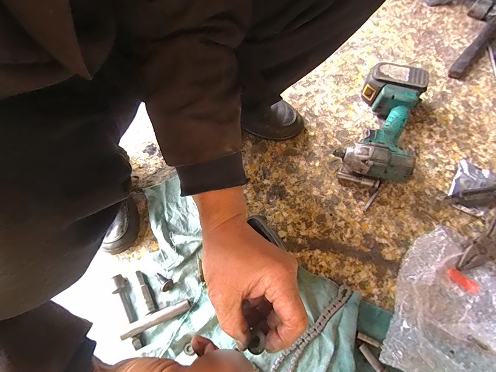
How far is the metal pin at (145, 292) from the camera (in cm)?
44.8
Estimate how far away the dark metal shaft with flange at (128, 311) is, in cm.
42.8
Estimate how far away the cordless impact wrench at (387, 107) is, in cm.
51.5
